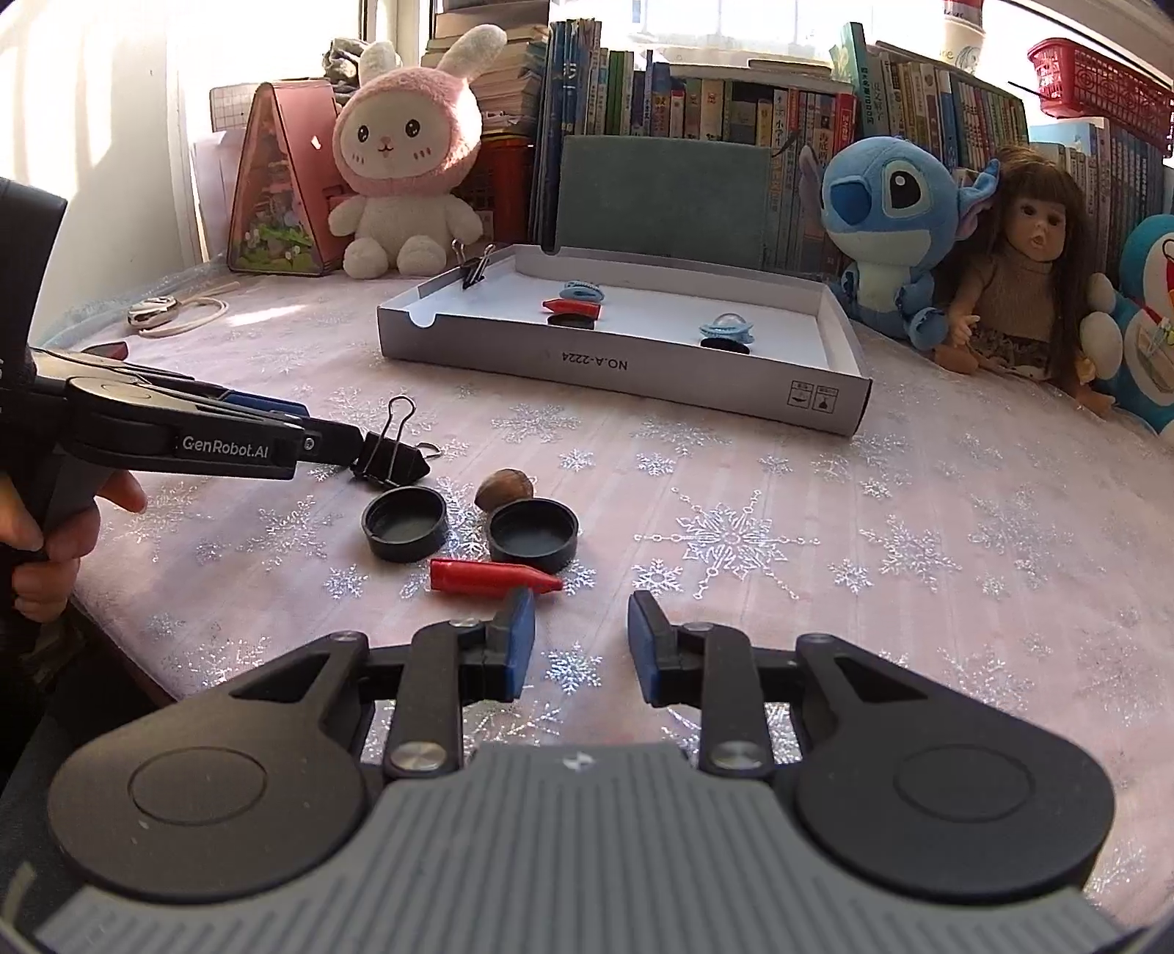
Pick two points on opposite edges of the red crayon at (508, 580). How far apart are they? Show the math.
True size ~ 4.5 cm
Endpoints: (430, 575), (562, 584)
Apparent size = sqrt((562 - 430)**2 + (584 - 575)**2) = 132 px
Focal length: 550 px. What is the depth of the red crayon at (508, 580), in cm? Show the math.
Distance from the camera = focal length * true size / apparent size = 550 * 4.5 / 132 = 18.8 cm
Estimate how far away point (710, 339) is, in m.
0.36
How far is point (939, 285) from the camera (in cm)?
41.1
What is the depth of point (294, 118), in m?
0.47
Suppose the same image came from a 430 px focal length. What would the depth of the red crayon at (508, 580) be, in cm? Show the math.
Distance from the camera = focal length * true size / apparent size = 430 * 4.5 / 132 = 14.7 cm
